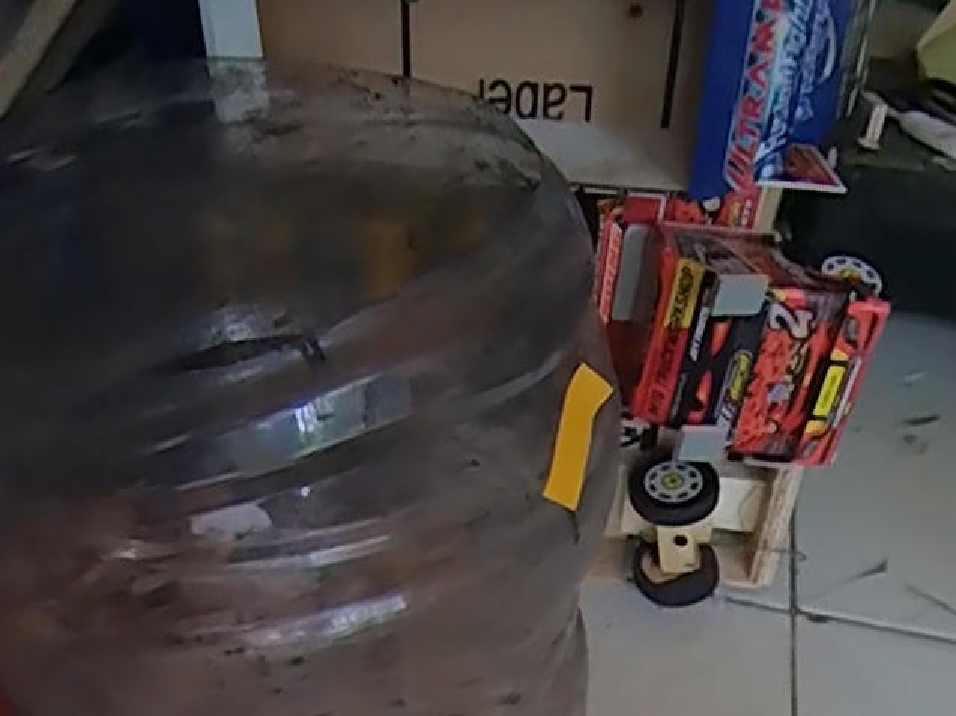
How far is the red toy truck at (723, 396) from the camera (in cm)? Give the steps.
Endpoints: (742, 189), (742, 588)
Actual size ≈ 23.2 cm
Size in pixels = 588 - 189 = 399 px
Focal length ≈ 960 px
Distance from the camera = focal length × actual size / size in pixels = 960 × 23.2 / 399 = 55.8 cm
